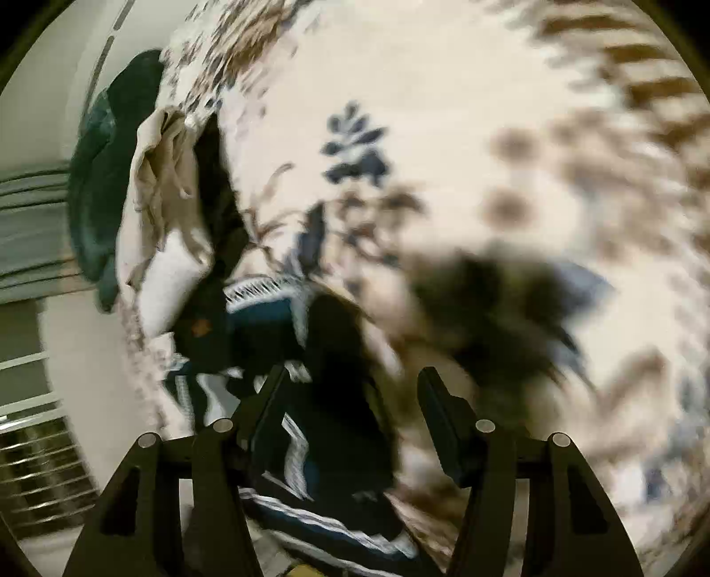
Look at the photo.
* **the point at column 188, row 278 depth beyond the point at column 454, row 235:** 10.6 cm.
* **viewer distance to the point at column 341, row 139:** 18.0 cm.
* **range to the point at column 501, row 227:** 13.1 cm.
